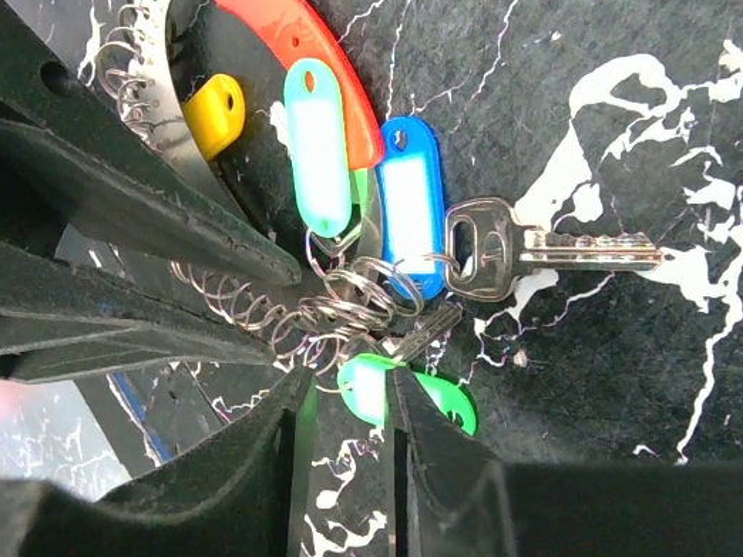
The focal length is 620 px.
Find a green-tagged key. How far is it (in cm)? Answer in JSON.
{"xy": [312, 86], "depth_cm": 17.0}
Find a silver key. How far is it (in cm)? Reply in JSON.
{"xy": [517, 248], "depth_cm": 14.7}
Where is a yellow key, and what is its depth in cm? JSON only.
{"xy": [215, 113], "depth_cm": 20.9}
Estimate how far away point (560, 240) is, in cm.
14.1
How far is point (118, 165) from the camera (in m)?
0.150
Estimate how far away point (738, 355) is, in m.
0.123
